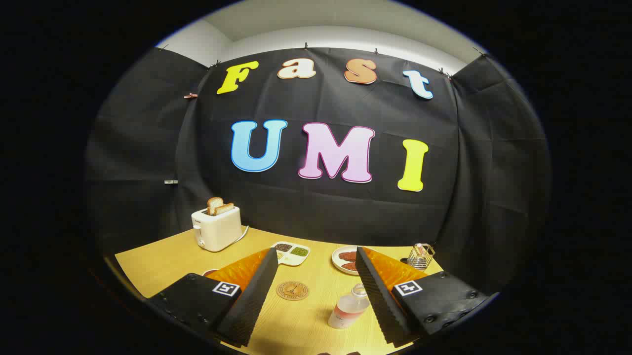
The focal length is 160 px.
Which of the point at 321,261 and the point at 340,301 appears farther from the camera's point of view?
the point at 321,261

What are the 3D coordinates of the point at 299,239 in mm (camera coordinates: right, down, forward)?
(-93, 301, 716)

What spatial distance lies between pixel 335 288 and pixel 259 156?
29.00 inches

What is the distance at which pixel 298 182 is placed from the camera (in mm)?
764

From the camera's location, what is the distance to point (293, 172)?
2.508ft

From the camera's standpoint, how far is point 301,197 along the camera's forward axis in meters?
0.767

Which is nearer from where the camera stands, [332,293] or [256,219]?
[332,293]

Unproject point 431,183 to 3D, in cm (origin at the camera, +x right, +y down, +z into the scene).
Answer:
(59.2, -0.5, 71.3)

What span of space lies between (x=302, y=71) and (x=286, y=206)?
91.0cm

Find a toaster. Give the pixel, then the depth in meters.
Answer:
(217, 229), 0.489 meters

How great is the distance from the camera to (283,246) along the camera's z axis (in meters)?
0.615

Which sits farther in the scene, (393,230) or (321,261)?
(393,230)

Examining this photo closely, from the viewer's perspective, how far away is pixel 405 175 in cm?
72.5

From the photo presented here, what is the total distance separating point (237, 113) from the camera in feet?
2.562

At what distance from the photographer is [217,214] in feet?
1.685

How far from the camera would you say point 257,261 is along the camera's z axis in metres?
0.111

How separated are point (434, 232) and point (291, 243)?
31.05 inches

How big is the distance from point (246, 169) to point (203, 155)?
0.371 metres
